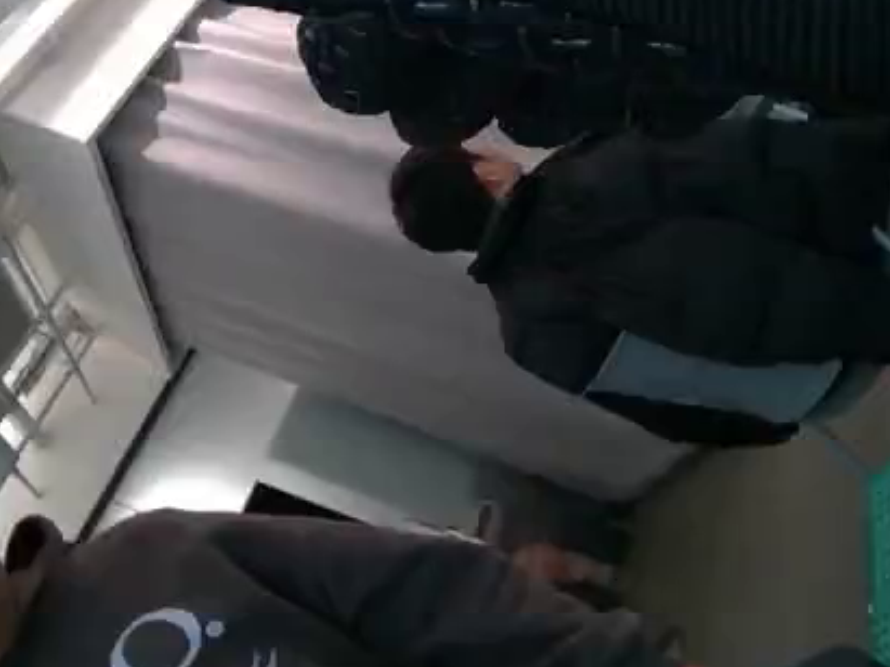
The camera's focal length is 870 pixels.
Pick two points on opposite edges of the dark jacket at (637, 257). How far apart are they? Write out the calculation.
Actual size ≈ 59.6 cm
Endpoints: (473, 273), (870, 236)
Size in the image = sqrt((870 - 473)^2 + (273 - 236)^2) = 399 px
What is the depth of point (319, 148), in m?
3.144
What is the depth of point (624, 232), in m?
1.228
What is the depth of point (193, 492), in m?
4.379
